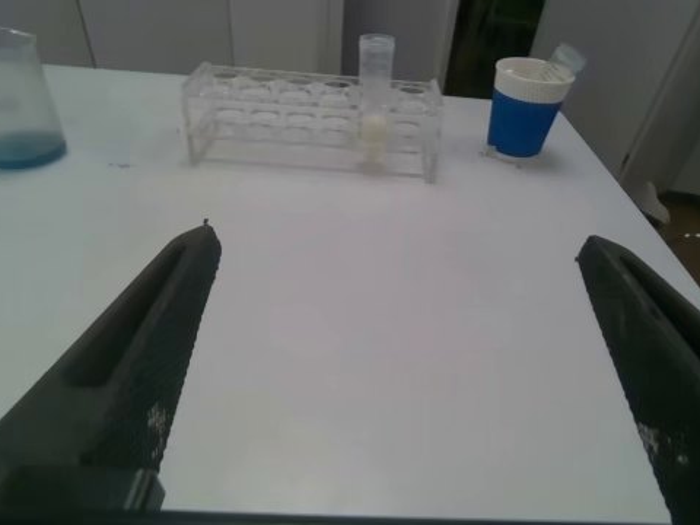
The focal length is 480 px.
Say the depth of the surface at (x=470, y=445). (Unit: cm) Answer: 24.4 centimeters
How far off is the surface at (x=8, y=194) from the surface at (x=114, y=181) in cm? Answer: 8.4 centimeters
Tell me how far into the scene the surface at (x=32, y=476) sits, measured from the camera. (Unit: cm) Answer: 6.2 centimeters
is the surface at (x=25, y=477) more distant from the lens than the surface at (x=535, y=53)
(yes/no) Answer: No
